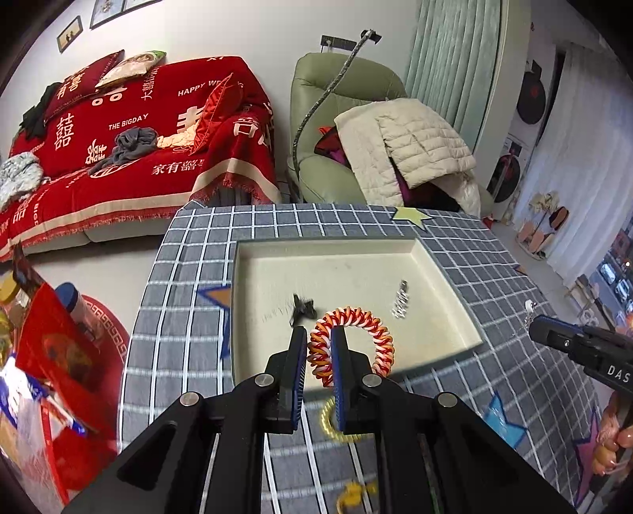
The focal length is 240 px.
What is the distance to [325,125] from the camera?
3.432 feet

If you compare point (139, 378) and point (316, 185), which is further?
point (316, 185)

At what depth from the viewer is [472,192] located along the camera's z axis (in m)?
0.810

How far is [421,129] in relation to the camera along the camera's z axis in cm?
66.2

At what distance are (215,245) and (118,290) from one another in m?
0.947

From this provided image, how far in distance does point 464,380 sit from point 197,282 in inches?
14.61

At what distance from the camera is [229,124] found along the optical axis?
0.745 metres

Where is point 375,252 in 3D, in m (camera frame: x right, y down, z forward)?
(0.091, -0.030, 0.390)

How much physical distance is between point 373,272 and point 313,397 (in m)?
0.207

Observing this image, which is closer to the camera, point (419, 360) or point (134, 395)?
point (134, 395)

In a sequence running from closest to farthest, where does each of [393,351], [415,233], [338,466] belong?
[393,351] → [338,466] → [415,233]

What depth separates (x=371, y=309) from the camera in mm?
308

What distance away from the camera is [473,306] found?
0.337 metres

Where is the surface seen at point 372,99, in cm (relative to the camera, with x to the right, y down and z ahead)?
(29.9, -96.8, 111.1)

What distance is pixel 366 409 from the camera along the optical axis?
2.65 inches

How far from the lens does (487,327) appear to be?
30.7 centimetres

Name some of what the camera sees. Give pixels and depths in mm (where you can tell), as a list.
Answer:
- red-and-white coil band (352, 340)
- bench (495, 285): 384 mm
- cream tray (253, 316): 277 mm
- pale quilted jacket (412, 146): 655 mm
- silver clip (400, 303): 317 mm
- dark clip (303, 308): 280 mm

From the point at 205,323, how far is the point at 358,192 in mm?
587
